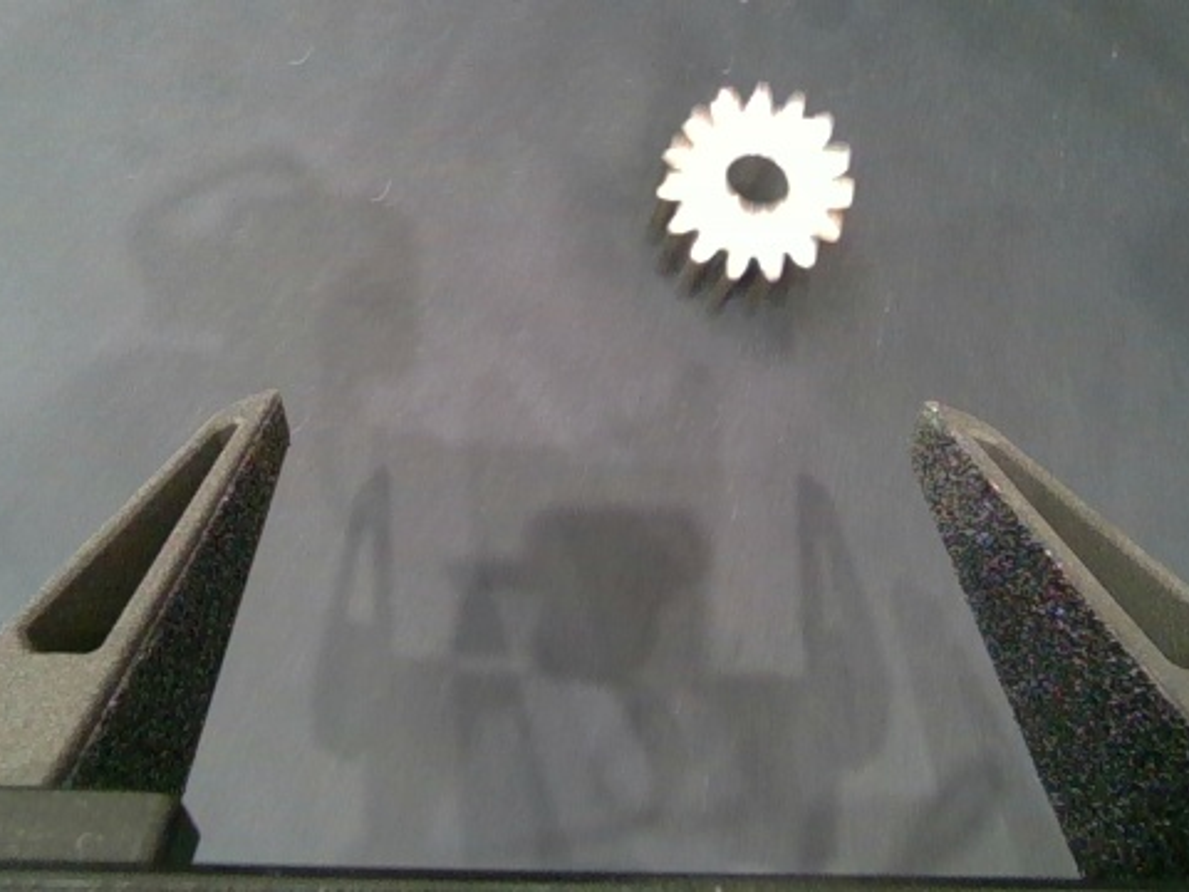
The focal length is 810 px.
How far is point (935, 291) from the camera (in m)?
0.201
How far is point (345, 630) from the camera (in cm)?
19.1
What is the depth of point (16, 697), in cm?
7.1
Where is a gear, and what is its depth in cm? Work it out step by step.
Pixel: (756, 189)
Endpoints: (682, 130), (831, 241)
Apparent size = sqrt((831 - 682)**2 + (241 - 130)**2) = 186 px
Physical size ~ 4.2 cm
Distance from the camera = focal length * physical size / apparent size = 810 * 4.2 / 186 = 18.3 cm
